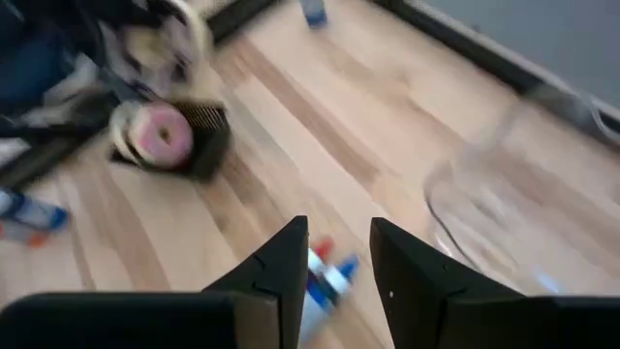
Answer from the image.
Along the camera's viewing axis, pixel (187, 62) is 258 mm out.
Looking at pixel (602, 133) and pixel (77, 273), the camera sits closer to pixel (602, 133).
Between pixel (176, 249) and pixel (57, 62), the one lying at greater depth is pixel (57, 62).
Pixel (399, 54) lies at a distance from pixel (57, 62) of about 1524 mm.
